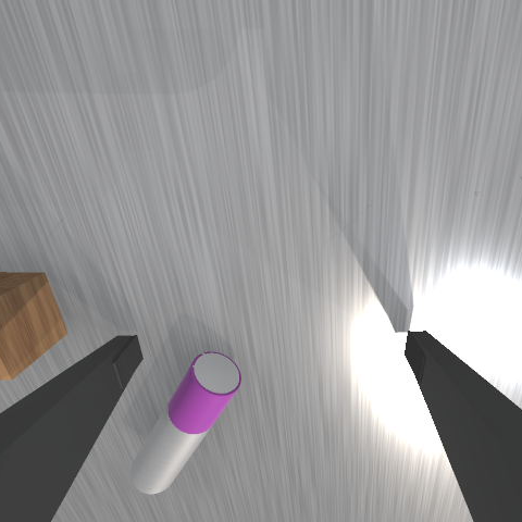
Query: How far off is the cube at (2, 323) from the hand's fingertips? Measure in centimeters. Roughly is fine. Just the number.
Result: 9
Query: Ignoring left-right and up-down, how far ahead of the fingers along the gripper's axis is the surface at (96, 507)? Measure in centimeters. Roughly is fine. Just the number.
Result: 1
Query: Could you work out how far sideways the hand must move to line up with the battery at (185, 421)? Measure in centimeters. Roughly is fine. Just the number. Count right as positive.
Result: -3
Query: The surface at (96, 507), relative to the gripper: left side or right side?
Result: left
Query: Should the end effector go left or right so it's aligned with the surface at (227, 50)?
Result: left
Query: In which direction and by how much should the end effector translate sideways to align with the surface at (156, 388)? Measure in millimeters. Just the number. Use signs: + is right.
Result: -55
